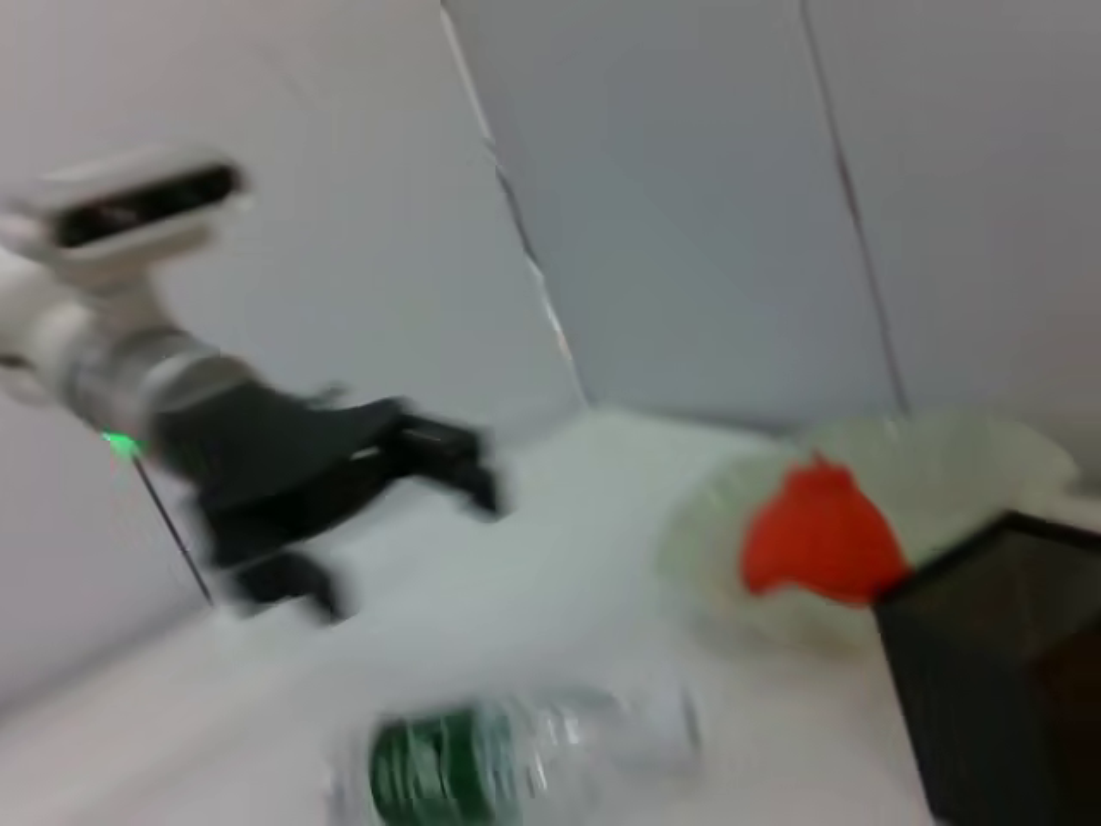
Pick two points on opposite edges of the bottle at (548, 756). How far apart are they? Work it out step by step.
True size ≈ 17.2 cm
Edge pixels: (338, 756), (699, 756)
Apparent size = 699 - 338 = 361 px
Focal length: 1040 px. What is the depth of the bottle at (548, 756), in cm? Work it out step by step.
Depth = focal length · true size / apparent size = 1040 · 17.2 / 361 = 49.6 cm
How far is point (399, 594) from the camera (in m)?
0.794
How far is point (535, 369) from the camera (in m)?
1.029
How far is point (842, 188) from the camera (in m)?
0.669
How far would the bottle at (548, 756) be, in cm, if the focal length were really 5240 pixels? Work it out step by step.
Depth = focal length · true size / apparent size = 5240 · 17.2 / 361 = 249.7 cm
